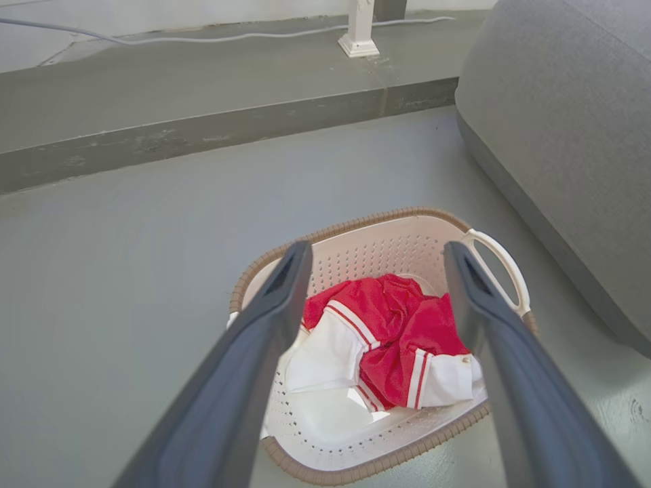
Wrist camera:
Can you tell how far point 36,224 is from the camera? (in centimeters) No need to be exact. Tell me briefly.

In camera coordinates, point 36,224 has a depth of 55 cm.

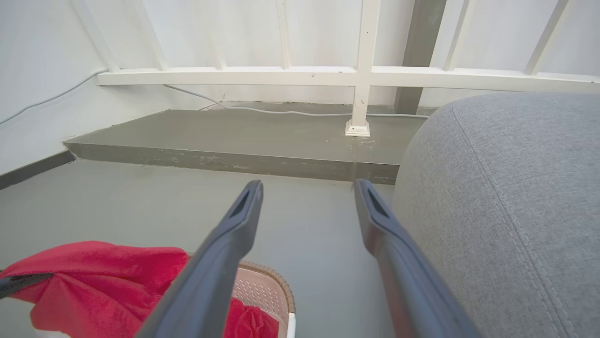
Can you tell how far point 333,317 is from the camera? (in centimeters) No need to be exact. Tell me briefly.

In camera coordinates, point 333,317 has a depth of 41 cm.

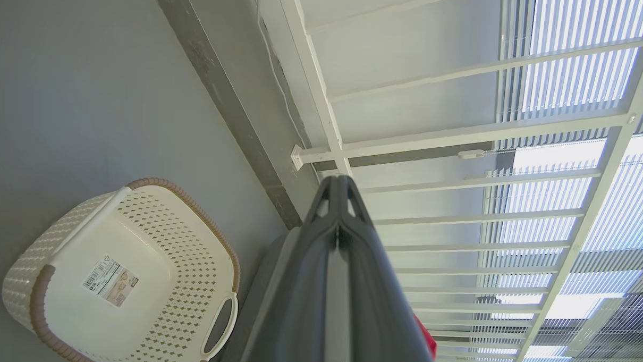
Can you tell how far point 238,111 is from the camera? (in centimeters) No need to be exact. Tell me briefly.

In camera coordinates, point 238,111 has a depth of 68 cm.

